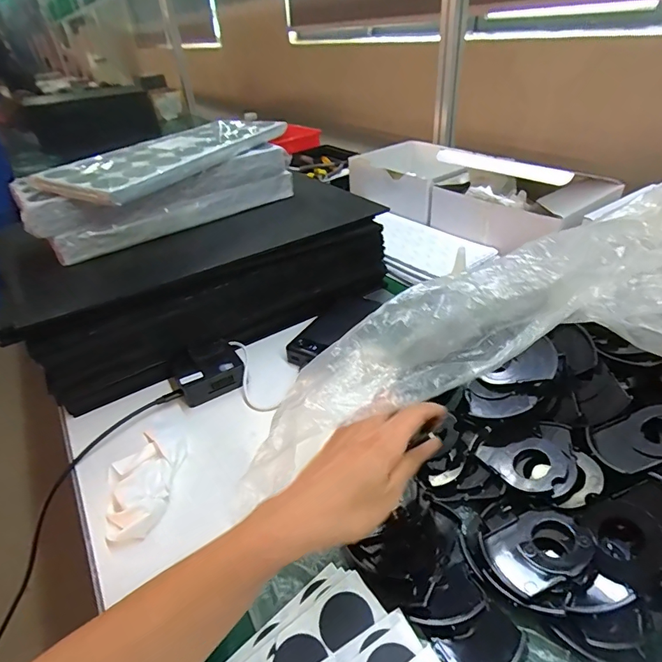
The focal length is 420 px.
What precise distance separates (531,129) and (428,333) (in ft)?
5.61

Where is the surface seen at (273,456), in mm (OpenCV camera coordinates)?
(-46, 99, 335)

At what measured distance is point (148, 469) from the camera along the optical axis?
41.8 cm

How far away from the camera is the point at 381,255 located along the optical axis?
686mm

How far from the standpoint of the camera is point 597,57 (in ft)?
4.74

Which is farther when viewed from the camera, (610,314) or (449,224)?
(449,224)

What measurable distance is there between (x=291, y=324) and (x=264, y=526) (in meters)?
0.39

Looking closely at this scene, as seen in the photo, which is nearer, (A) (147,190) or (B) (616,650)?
(B) (616,650)

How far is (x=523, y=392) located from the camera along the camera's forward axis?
1.360 feet

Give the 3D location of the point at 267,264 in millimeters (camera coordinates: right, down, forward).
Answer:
(-85, -89, 567)

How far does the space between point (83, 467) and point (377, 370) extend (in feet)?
1.12

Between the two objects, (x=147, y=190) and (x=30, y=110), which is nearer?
(x=147, y=190)

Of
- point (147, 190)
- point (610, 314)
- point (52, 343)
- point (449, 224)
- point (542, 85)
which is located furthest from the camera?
point (542, 85)

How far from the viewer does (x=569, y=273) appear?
33.9 cm

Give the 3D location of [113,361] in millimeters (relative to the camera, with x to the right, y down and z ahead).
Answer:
(-257, 37, 503)

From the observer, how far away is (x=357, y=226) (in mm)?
611

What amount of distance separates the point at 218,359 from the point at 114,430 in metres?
0.14

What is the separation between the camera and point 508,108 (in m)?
1.69

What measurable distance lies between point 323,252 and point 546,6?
152.7 cm

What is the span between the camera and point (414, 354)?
0.35 metres

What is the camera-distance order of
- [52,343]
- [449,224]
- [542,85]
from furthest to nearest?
1. [542,85]
2. [449,224]
3. [52,343]

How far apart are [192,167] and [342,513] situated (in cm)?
47.9

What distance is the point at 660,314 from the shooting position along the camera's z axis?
37.0 centimetres
